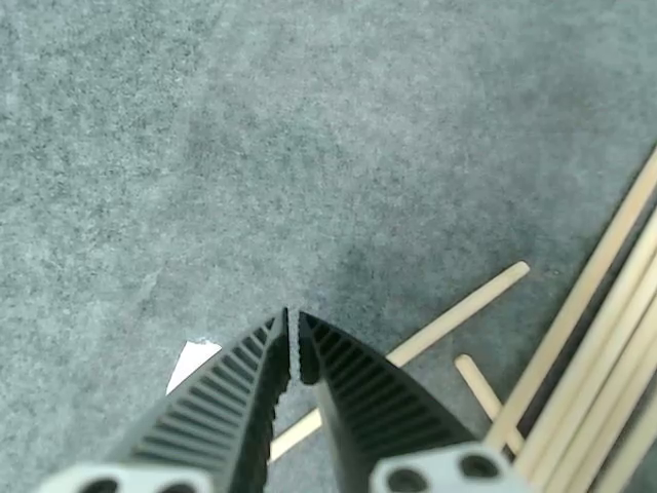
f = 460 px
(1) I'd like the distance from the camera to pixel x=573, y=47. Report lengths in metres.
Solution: 0.158
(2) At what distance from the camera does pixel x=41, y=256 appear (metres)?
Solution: 0.162
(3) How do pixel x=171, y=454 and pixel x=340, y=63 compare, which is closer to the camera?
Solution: pixel x=171, y=454
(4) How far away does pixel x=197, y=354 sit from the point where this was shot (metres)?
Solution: 0.158
